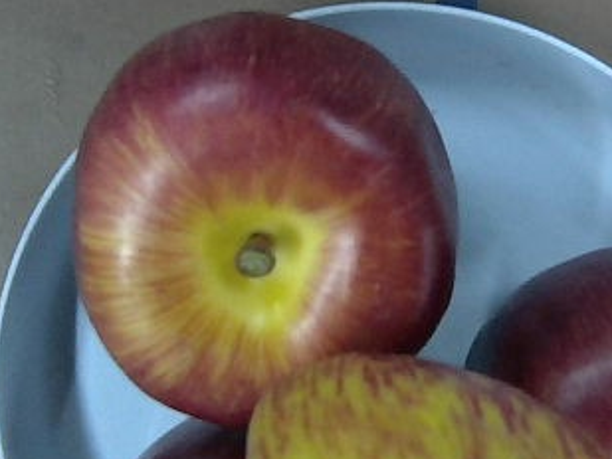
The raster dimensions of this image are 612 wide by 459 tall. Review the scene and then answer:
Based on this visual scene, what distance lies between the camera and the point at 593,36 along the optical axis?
217mm

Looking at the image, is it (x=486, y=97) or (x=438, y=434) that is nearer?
(x=438, y=434)

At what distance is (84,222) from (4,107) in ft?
0.265

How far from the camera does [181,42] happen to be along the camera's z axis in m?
0.161

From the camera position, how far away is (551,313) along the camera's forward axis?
0.572ft

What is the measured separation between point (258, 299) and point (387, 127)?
0.120 ft

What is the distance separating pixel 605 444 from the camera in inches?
6.30

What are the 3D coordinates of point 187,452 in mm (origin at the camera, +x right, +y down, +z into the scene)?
(-24, 45, 191)

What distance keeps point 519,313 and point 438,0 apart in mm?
80

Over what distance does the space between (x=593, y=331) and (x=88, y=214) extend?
9.2cm

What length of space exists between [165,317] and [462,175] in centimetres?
9.3

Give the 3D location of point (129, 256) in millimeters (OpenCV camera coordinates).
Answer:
(-29, 4, 156)

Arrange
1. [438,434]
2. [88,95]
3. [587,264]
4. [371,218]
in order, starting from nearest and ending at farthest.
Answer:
1. [438,434]
2. [371,218]
3. [587,264]
4. [88,95]

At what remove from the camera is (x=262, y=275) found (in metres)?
0.157

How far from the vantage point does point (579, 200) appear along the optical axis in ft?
0.717

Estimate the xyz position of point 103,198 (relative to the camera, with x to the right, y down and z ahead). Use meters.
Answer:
(-0.034, -0.005, 0.157)

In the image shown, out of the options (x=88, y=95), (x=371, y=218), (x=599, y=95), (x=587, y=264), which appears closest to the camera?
(x=371, y=218)

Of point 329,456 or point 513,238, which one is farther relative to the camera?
point 513,238

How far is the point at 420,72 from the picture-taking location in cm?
21.3

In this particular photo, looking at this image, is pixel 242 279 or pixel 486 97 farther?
pixel 486 97

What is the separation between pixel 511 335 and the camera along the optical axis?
0.179 meters

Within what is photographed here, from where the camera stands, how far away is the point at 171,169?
154 mm
